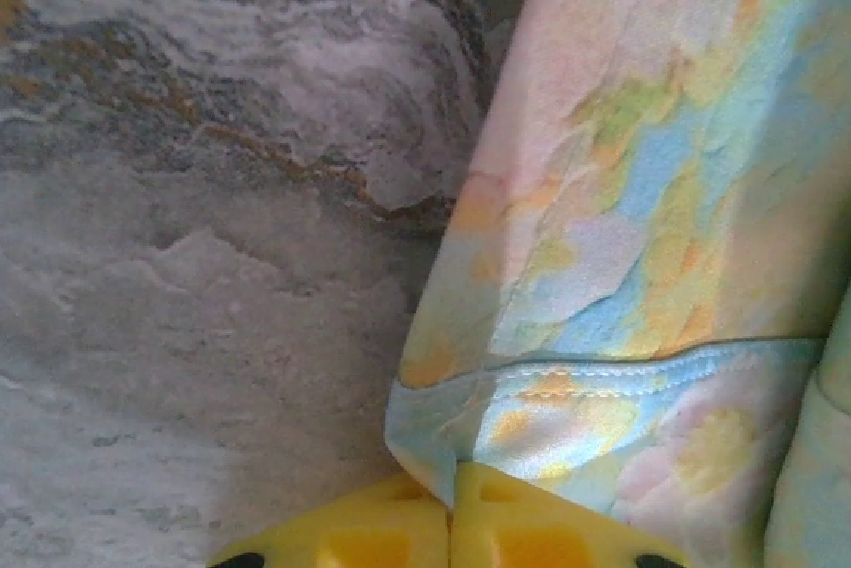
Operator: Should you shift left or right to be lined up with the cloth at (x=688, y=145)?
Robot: Right
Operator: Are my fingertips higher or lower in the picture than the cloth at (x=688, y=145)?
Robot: Lower
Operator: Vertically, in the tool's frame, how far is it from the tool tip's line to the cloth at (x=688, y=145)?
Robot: Up: 55 mm
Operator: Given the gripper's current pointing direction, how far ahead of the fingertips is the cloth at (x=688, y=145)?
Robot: 8 mm
